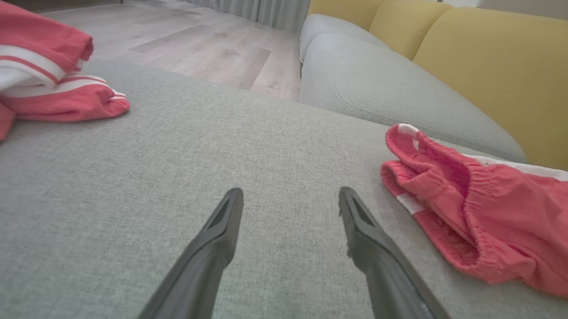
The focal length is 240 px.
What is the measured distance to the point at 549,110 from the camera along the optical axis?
1.984ft

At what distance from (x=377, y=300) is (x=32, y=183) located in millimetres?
198

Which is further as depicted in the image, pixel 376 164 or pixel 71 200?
pixel 376 164

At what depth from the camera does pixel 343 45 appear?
102.8 cm

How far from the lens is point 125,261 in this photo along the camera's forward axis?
11.9 cm

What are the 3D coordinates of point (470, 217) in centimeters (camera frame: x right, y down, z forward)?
(12.5, 3.9, 15.3)

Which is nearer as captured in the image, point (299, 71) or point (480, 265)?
point (480, 265)

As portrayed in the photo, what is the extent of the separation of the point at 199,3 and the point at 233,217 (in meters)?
3.923

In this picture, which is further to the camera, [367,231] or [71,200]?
[71,200]

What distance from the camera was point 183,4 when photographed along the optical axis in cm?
302.2

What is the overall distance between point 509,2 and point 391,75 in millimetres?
1160

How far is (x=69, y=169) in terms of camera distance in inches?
6.20

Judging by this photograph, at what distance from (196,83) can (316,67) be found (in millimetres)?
699

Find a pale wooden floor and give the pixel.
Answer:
(196, 41)

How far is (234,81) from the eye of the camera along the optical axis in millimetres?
1391

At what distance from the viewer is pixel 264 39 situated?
2.487 m

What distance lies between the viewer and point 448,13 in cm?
124.1

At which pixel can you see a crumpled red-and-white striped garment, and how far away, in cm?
(32, 75), 17.5 cm

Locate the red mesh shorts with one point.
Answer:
[507, 223]

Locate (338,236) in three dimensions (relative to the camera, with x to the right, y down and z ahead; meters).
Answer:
(0.037, 0.052, 0.158)
